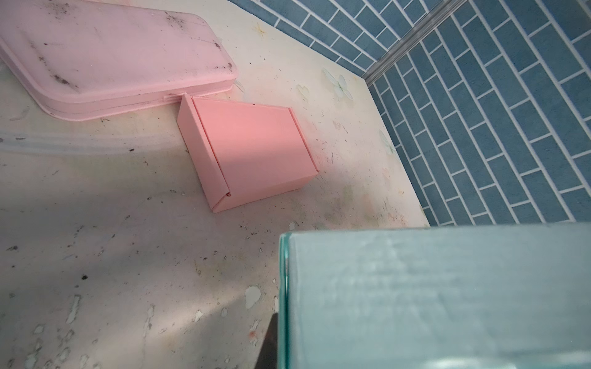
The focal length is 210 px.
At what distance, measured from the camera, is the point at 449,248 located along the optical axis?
0.214ft

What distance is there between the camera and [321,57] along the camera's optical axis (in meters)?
0.560

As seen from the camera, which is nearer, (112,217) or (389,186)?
(112,217)

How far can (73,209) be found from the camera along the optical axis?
0.157 metres

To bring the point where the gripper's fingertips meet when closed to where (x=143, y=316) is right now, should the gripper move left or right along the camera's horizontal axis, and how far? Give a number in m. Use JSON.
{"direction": "left", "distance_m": 0.111}

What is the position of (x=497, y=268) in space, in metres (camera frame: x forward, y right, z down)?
(0.061, 0.062, 0.018)

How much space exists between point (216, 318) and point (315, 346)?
0.169 metres

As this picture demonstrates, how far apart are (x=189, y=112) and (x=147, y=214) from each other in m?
0.097

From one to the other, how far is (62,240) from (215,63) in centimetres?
23.0

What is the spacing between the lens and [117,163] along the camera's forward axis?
185 mm

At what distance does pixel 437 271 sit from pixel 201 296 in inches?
7.40

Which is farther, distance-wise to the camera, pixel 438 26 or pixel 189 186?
pixel 438 26

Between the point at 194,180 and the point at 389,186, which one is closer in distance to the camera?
the point at 194,180

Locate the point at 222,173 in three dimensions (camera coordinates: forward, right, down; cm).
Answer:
(19.6, -6.2, -2.4)

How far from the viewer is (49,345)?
0.129 metres

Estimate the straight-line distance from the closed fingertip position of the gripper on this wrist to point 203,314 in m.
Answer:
0.126

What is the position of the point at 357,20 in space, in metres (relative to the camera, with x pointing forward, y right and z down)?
(0.552, 0.187, -0.452)

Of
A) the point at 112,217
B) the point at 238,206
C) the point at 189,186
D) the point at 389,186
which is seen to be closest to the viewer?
the point at 112,217

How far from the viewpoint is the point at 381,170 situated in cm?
54.6

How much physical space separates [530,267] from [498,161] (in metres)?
0.706

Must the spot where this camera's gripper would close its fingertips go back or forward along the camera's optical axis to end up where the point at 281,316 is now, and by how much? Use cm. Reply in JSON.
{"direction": "back", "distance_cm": 3.4}

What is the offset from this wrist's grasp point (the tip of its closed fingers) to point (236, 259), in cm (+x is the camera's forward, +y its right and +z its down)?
(12.8, -5.4, 0.6)

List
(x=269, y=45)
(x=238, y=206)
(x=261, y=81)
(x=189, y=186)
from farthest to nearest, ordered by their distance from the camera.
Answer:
(x=269, y=45) > (x=261, y=81) > (x=238, y=206) > (x=189, y=186)

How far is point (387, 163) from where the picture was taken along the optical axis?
1.949ft

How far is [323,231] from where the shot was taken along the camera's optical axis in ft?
0.239

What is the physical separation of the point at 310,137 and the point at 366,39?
458 millimetres

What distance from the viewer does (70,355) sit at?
133 mm
